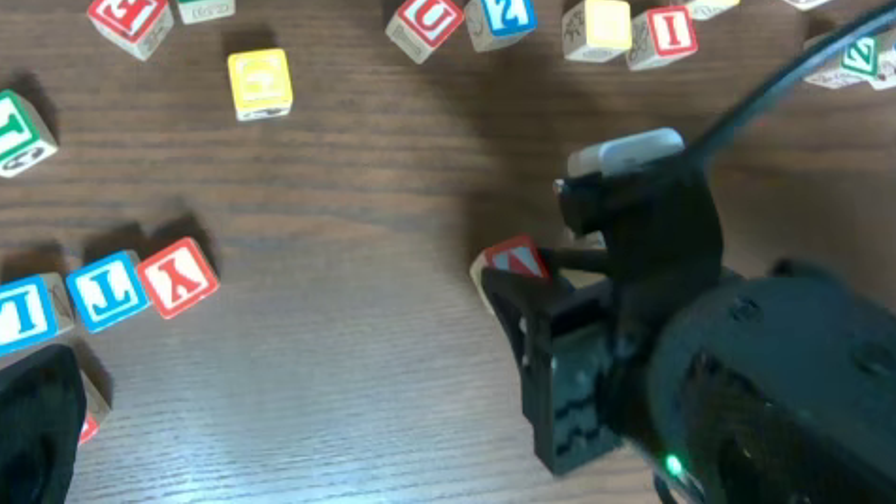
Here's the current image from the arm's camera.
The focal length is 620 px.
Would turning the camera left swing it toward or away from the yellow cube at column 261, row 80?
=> toward
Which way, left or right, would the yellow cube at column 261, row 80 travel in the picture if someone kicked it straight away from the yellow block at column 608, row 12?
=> left
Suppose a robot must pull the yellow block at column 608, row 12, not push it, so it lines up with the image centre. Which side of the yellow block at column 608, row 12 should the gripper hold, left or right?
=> left
